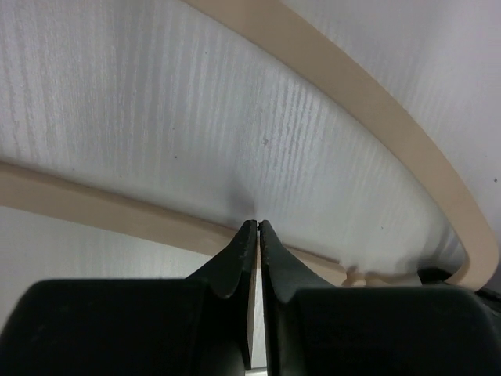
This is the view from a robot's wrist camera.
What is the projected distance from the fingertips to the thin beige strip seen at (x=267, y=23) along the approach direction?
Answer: Looks like 3.6 cm.
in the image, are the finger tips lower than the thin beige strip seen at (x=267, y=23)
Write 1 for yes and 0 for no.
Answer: 1.
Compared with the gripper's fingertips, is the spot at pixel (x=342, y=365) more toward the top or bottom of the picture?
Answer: The spot at pixel (x=342, y=365) is closer to the bottom edge than the gripper's fingertips.
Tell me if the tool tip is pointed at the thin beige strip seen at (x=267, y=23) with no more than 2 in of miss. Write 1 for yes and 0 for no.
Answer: 0
